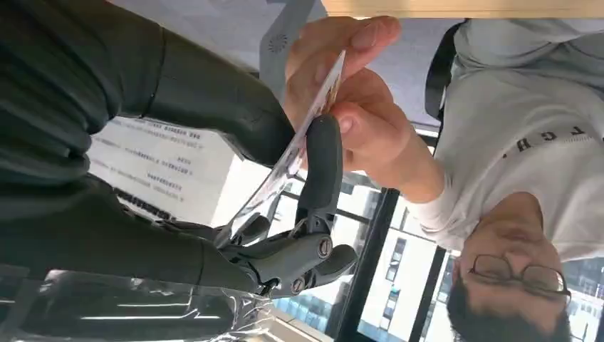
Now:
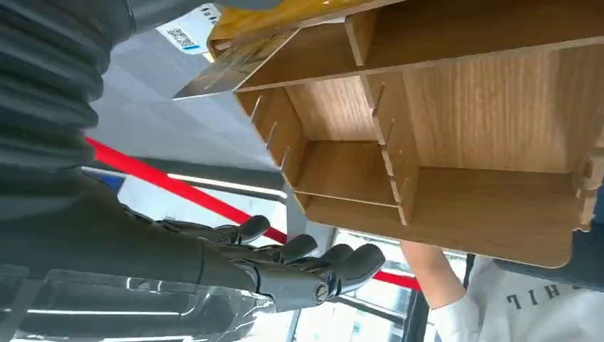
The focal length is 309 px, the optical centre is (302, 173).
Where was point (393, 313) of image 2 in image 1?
[361, 214]
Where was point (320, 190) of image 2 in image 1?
out of view
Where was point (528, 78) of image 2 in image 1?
out of view
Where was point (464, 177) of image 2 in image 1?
out of view
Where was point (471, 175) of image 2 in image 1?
out of view
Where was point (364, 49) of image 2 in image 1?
out of view
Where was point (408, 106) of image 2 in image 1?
out of view
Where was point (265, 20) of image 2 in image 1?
out of view
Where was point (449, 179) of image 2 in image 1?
out of view
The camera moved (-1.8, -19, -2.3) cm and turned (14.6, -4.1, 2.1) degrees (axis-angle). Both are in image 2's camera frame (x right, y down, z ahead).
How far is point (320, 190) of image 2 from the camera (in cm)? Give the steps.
Same point in image 1: out of view, so can't triangulate
Depth by eye ≈ 26.0 cm
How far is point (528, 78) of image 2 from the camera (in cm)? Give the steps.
Same point in image 1: out of view, so can't triangulate
Depth by eye ≈ 16.6 cm
